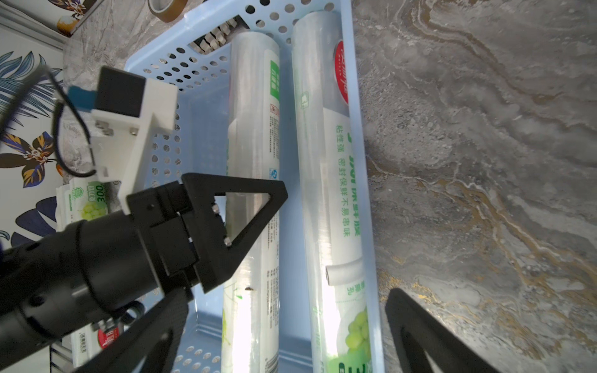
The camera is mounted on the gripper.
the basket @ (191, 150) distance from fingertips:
27.0 centimeters.
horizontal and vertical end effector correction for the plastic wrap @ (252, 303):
3.1 centimeters left; 6.3 centimeters down.
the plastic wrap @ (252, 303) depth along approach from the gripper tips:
4.4 centimeters.
